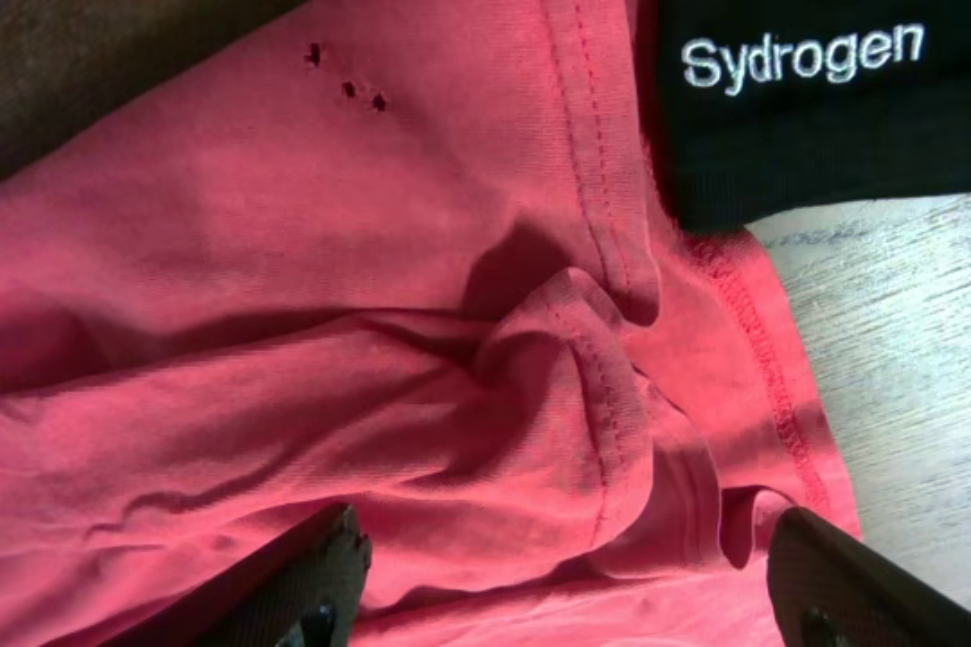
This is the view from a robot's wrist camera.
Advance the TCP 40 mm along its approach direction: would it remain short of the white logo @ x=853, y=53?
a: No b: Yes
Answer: b
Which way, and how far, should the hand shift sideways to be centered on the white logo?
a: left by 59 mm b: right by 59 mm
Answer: b
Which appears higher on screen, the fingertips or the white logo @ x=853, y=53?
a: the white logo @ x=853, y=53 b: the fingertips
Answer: a
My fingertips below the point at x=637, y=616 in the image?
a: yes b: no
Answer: b
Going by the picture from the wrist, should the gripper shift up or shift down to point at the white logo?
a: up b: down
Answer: a
